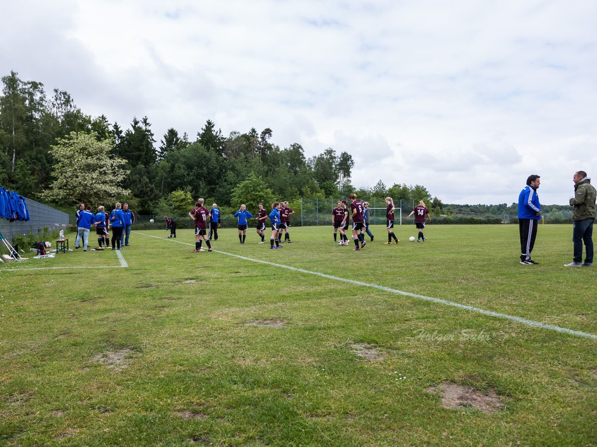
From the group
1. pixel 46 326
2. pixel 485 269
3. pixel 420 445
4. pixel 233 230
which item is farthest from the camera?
pixel 233 230

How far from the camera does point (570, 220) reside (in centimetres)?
5576

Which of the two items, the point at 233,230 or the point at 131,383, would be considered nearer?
the point at 131,383

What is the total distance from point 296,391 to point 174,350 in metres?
1.44

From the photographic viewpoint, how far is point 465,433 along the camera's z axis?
7.62 ft

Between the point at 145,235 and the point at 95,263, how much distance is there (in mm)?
23846

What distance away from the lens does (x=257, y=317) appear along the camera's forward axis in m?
4.95

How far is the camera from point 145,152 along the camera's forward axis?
72.7 meters

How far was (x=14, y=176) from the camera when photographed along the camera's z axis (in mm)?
50801

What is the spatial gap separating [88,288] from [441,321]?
6.02 m

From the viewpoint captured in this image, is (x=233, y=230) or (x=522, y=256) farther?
(x=233, y=230)

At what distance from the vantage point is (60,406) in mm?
2658

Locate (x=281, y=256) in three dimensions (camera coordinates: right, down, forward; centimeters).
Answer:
(-53, 103, 1266)

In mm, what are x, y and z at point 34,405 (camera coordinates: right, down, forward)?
(-1762, 1220, 2675)

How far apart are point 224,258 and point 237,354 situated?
9.12 meters

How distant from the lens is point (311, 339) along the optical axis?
4.00 meters

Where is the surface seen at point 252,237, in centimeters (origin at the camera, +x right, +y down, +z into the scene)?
(-279, 87, 2459)

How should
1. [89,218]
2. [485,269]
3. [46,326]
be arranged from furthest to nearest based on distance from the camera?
[89,218]
[485,269]
[46,326]

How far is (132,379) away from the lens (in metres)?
3.08

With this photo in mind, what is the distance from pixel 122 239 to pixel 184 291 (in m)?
19.3

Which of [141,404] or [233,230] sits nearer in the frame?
[141,404]

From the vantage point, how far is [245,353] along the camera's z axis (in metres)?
3.65

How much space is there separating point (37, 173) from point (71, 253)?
161 ft
